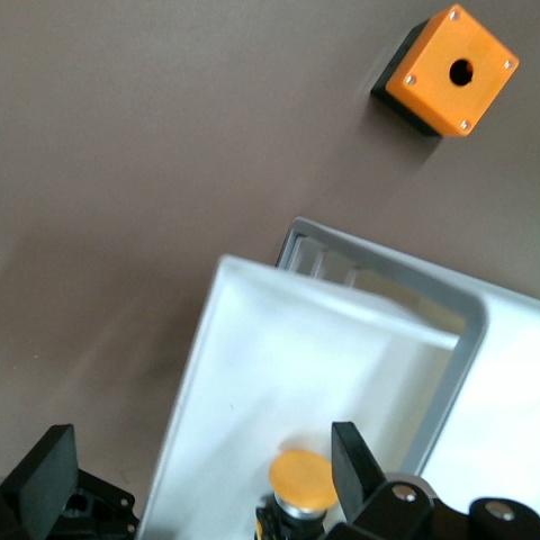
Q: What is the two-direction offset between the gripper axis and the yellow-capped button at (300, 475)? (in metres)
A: 0.05 metres right, 0.06 metres down
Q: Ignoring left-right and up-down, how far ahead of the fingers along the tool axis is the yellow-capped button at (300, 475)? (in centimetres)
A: 6 centimetres
